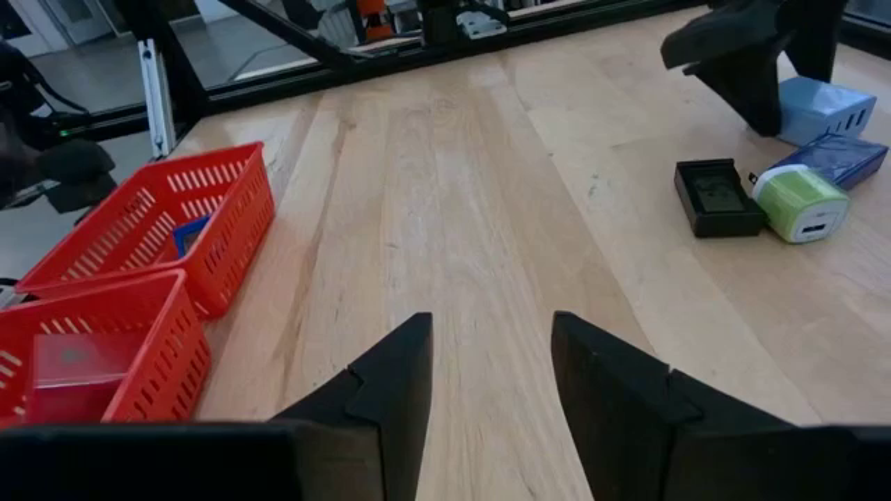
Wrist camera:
The left-right offset of the red charger block with respect to the end effector is 185 mm left.
On the wrist cam picture, the red charger block is away from where the fingers aim, vertically, by 67 mm down.
Counting only the direction the gripper points, the red charger block is ahead of the jaw tips by 85 mm.
